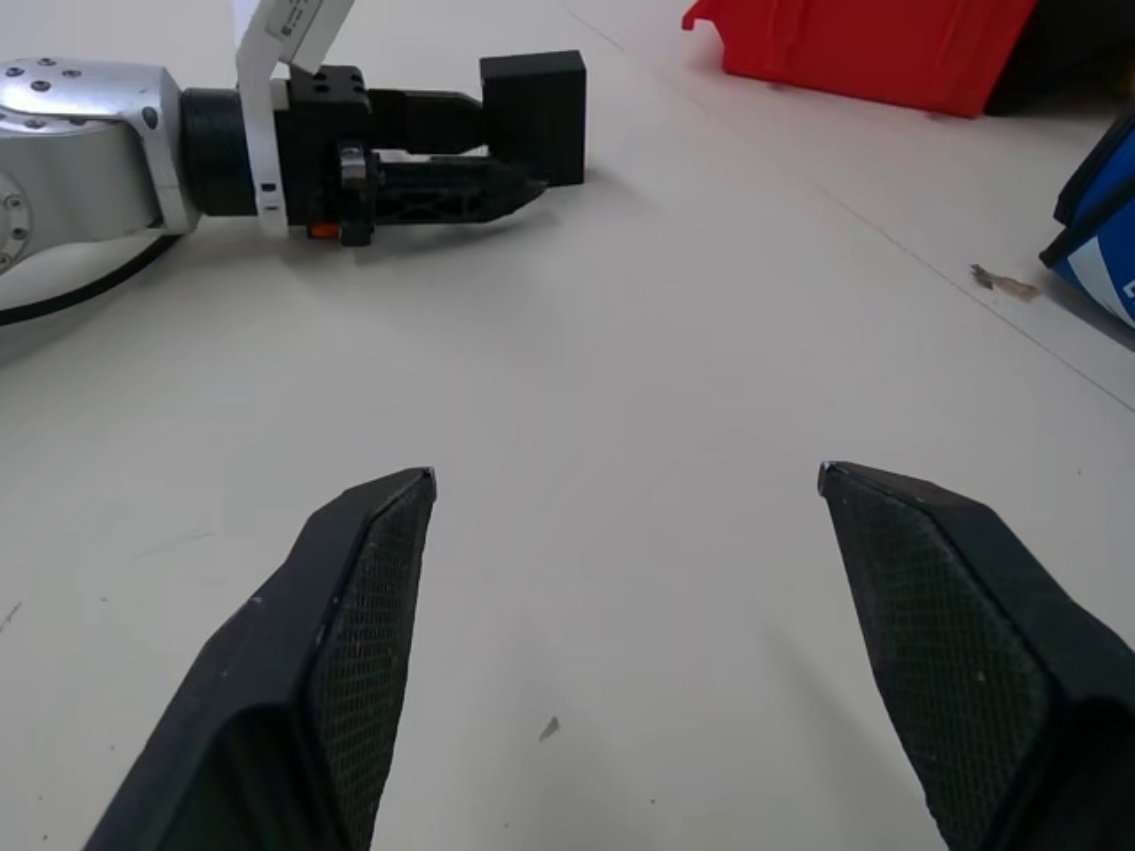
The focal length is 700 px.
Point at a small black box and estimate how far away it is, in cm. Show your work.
Location: (534, 93)
Endpoints: (486, 118), (584, 118)
Size in the image = 584 - 486 = 98 px
Physical size ≈ 4.3 cm
Distance from the camera = focal length × physical size / size in the image = 700 × 4.3 / 98 = 30.7 cm
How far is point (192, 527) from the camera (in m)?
0.207
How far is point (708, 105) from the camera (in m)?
0.405
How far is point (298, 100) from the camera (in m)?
0.255
